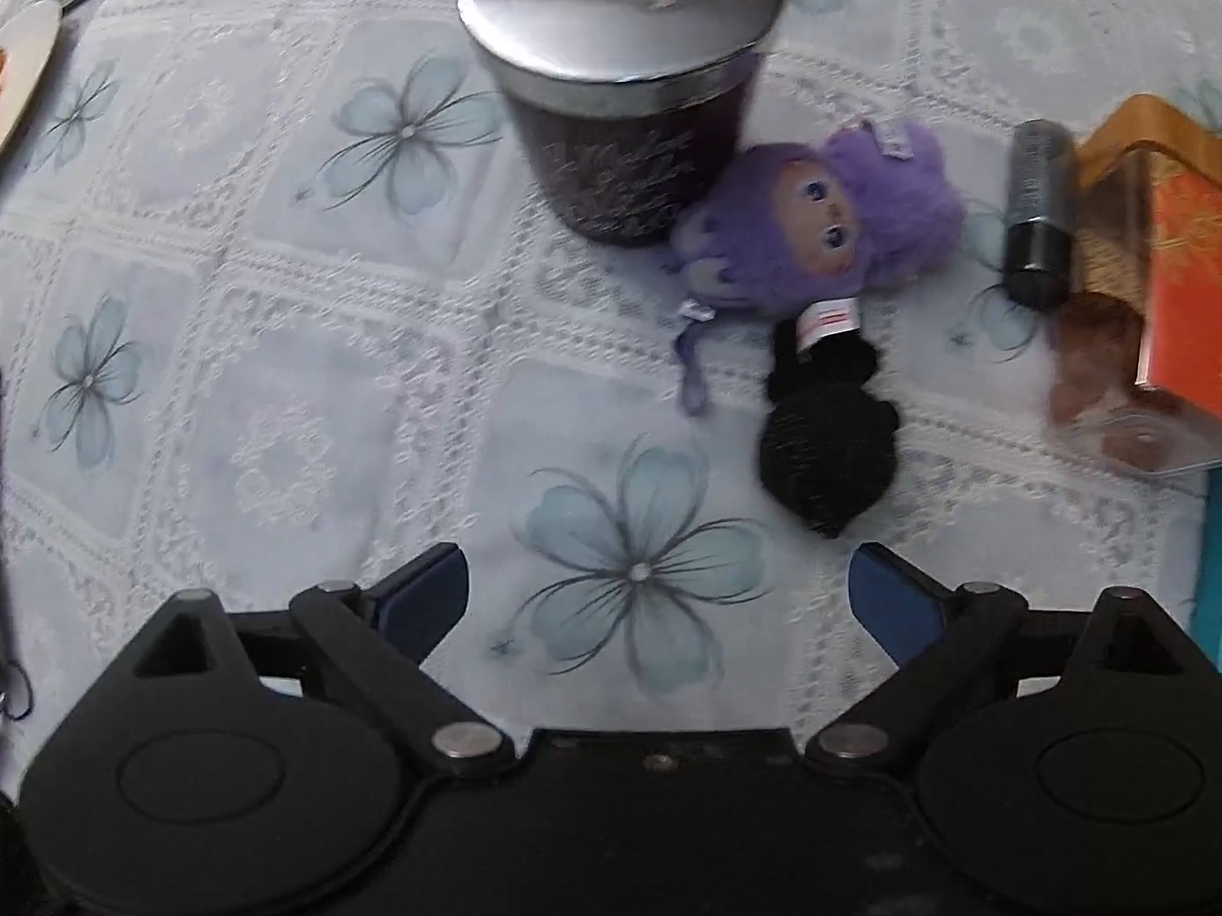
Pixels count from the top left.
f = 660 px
If the arm picks up the black plush doll located at [826, 458] and sets it down on the dark candle jar, is its sideways motion in the image leftward?
yes
Suppose the image is cut down the middle and the two halves trade places. Would the black plush doll located at [826, 458] then sit in the left-hand half?
yes
Suppose the picture is drawn on a screen starting at its bottom row. Which shows up first, the purple plush doll located at [792, 227] or the dark candle jar?
the purple plush doll
